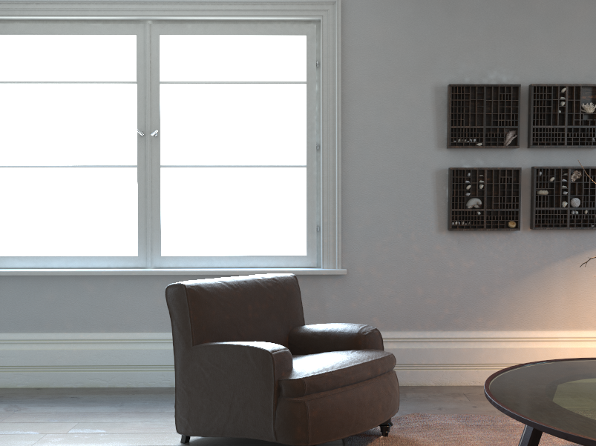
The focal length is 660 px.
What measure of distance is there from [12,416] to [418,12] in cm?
350

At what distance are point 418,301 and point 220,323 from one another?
162 centimetres

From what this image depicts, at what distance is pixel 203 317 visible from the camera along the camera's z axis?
3.17 m

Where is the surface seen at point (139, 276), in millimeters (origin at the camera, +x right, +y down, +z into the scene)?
(-1048, 356, 4390)

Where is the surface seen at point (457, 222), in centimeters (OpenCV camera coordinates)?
(105, 0, 428)

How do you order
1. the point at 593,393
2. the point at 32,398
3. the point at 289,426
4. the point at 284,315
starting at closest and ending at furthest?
the point at 593,393 → the point at 289,426 → the point at 284,315 → the point at 32,398

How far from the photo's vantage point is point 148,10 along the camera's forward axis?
4368mm

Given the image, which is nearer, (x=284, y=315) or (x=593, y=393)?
(x=593, y=393)

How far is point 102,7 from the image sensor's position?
4376 millimetres

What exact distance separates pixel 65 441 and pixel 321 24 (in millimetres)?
2917

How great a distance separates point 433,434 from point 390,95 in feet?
7.21

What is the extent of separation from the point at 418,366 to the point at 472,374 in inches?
14.3

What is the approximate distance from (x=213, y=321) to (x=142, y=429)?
2.53ft

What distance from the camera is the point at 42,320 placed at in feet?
14.5

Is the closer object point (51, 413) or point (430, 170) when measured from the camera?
point (51, 413)

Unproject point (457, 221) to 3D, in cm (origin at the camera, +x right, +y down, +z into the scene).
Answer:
(105, -1, 428)

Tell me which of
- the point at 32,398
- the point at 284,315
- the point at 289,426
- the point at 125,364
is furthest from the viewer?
the point at 125,364

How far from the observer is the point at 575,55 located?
4.31 m

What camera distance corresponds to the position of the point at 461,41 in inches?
171

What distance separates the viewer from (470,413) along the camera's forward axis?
3.66 metres

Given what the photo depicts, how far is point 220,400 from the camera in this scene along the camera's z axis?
2.97 metres

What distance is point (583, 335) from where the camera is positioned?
430 centimetres

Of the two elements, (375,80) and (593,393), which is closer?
(593,393)
